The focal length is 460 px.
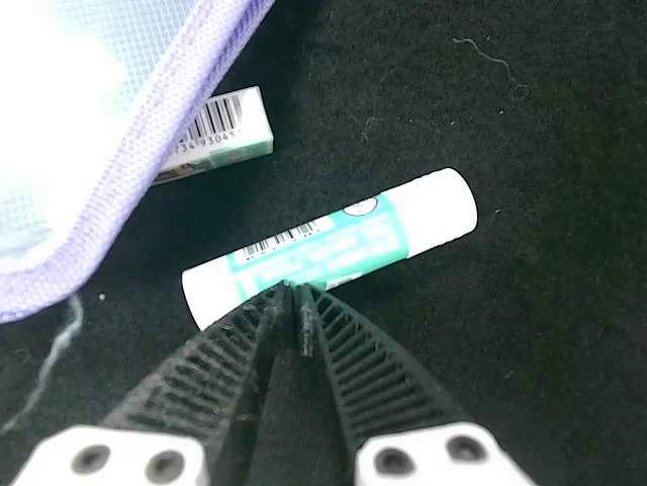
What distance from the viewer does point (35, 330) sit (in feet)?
0.466

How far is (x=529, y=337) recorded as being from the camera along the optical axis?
16.6 centimetres

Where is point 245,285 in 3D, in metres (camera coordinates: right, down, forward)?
(-0.022, 0.015, 0.137)

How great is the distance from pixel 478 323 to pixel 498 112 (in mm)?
74

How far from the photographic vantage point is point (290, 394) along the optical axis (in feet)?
0.500

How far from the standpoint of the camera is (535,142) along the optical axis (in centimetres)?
15.9

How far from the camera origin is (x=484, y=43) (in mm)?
155

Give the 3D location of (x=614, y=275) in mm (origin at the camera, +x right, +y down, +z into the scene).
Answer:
(102, 14, 160)

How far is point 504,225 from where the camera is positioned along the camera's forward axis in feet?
0.520

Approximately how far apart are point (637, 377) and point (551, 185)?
7.8 centimetres

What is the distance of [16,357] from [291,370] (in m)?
0.084

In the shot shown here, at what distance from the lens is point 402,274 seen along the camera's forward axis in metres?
0.157

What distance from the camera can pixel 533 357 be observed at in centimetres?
16.7

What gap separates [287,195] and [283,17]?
0.200ft

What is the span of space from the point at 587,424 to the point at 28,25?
9.21 inches

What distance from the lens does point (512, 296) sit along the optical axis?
0.158 m

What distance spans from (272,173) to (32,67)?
81 millimetres

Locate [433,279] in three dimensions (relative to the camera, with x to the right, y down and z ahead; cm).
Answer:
(4.0, 1.5, 15.8)
